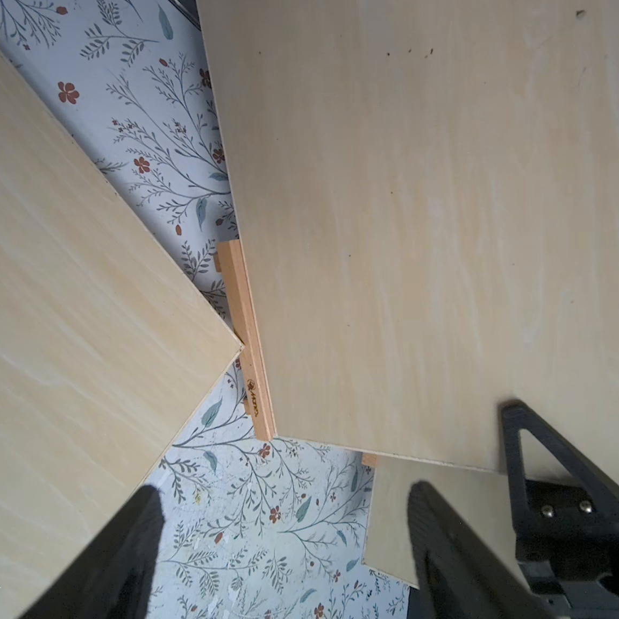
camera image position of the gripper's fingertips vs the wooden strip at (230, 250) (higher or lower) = Lower.
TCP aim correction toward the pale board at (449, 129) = 10.2cm to the right, 7.3cm up.
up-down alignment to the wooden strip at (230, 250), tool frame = 2.6cm down.
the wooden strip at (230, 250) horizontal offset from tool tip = 4.6cm to the left.
